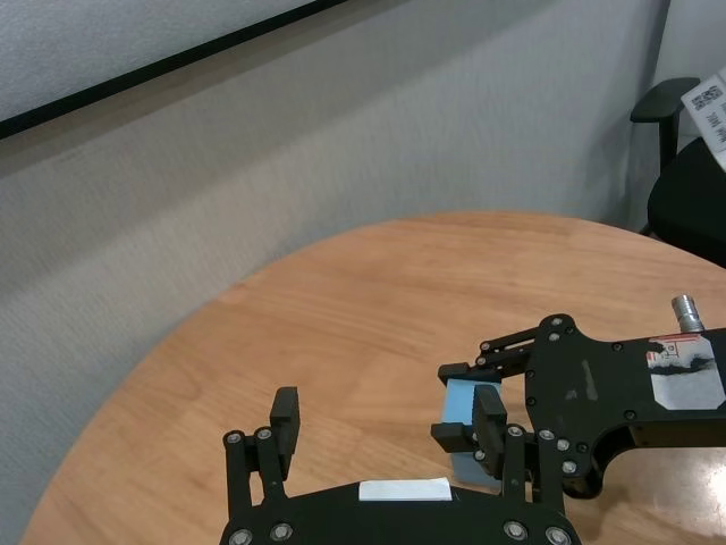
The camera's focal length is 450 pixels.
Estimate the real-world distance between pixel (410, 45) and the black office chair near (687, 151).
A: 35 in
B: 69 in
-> A: 35 in
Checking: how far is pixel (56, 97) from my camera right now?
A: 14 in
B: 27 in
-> A: 14 in
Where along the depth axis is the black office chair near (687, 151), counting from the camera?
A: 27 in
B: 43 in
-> B: 43 in
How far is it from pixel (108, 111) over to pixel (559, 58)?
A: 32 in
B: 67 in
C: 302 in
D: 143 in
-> A: 32 in
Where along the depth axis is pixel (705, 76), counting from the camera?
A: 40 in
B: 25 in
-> A: 40 in
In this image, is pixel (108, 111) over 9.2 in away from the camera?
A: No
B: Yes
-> B: Yes
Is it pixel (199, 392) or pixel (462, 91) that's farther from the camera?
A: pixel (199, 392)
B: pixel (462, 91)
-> B: pixel (462, 91)
